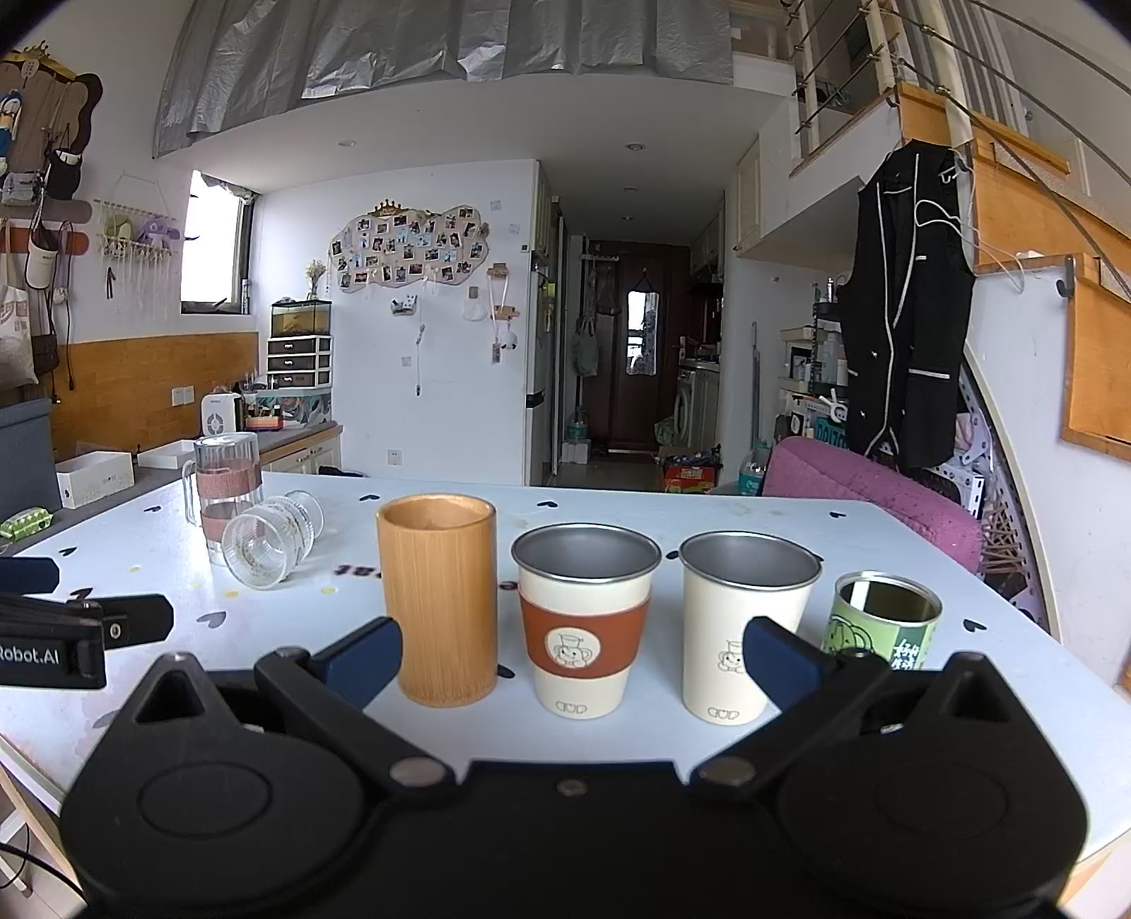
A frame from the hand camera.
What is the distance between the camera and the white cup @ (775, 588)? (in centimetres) 24.4 cm
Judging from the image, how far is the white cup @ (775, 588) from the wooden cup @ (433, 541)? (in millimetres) 173 mm
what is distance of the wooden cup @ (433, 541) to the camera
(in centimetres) 26.1 cm
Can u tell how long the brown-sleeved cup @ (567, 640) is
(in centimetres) 11.5 cm
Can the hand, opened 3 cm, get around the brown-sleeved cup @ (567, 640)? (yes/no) no
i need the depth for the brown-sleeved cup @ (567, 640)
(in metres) 0.267 m
